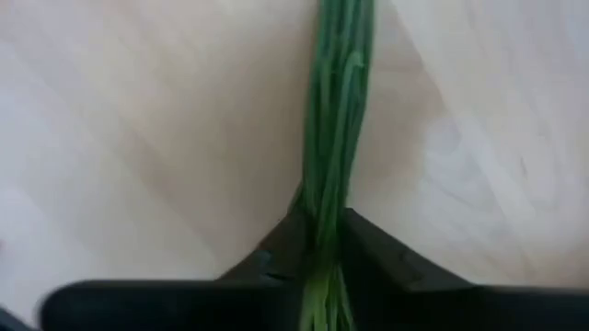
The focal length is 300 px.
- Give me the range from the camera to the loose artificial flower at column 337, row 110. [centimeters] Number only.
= 9.9
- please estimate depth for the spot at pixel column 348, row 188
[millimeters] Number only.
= 109
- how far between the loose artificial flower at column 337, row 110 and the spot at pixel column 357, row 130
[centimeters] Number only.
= 1.1
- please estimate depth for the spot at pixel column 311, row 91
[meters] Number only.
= 0.099
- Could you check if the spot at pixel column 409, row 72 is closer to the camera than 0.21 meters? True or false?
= True
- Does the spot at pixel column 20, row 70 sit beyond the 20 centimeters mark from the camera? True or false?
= False
